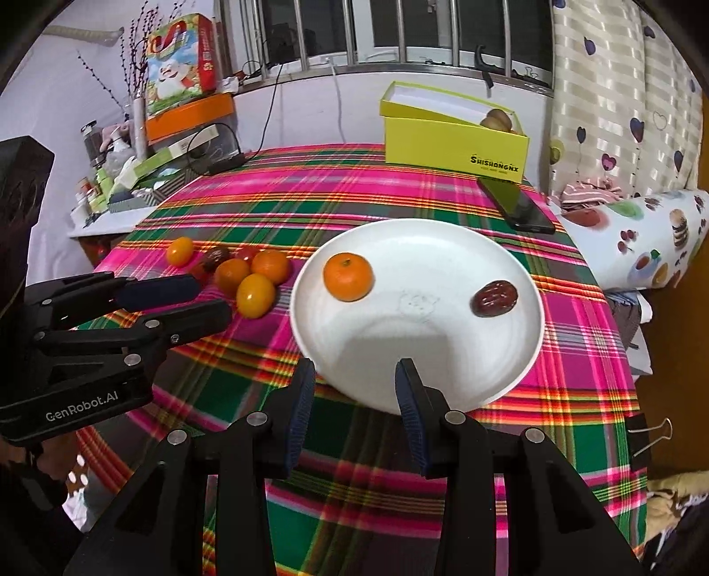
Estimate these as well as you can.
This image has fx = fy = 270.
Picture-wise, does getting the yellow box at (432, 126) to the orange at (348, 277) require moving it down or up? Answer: down
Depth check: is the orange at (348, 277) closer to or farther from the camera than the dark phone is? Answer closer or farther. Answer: closer
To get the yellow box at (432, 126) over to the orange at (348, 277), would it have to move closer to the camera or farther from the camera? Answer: closer
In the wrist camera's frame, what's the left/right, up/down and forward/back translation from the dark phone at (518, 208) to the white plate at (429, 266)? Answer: left: 0.160 meters, down: 0.095 meters, back: 0.071 meters
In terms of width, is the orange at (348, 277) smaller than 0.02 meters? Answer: no
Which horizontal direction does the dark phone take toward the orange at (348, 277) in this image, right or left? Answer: left
